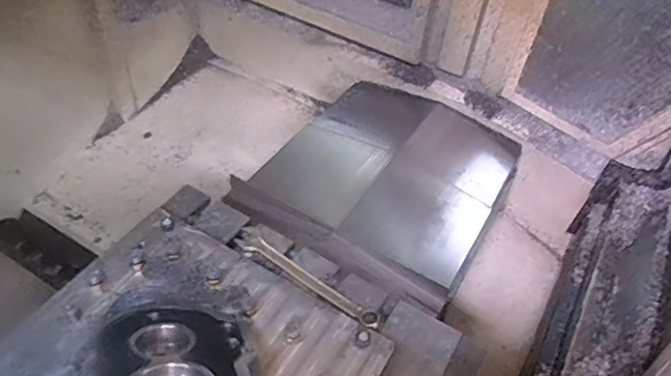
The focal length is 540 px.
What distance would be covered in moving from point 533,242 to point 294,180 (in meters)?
0.724

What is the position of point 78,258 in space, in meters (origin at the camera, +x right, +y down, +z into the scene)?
(-0.774, 0.213, 1.647)

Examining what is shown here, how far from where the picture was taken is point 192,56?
2.068 metres

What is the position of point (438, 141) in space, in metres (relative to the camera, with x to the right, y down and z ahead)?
(0.310, -0.140, 1.638)

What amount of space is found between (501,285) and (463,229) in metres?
0.349

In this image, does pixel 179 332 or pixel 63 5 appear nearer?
pixel 179 332

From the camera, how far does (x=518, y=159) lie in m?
1.558

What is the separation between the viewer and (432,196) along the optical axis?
1.320 meters

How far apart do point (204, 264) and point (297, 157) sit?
0.609 meters

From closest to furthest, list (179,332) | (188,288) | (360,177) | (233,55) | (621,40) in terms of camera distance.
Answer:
(179,332) → (188,288) → (621,40) → (360,177) → (233,55)

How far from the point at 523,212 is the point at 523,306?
273 mm

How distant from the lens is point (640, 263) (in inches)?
44.11

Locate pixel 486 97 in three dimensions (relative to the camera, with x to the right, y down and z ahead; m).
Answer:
(0.444, -0.267, 1.596)

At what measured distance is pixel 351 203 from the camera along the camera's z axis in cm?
146.9

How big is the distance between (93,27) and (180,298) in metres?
1.150

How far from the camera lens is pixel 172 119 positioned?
6.350 feet

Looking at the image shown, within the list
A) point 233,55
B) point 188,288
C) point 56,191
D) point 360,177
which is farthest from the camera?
point 233,55

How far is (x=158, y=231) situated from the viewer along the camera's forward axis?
0.968 meters

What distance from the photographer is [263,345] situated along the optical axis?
833mm

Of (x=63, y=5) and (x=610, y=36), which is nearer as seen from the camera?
(x=610, y=36)

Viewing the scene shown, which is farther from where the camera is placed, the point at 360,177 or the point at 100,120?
the point at 100,120

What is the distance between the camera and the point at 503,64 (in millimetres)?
1510

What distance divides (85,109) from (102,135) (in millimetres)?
123
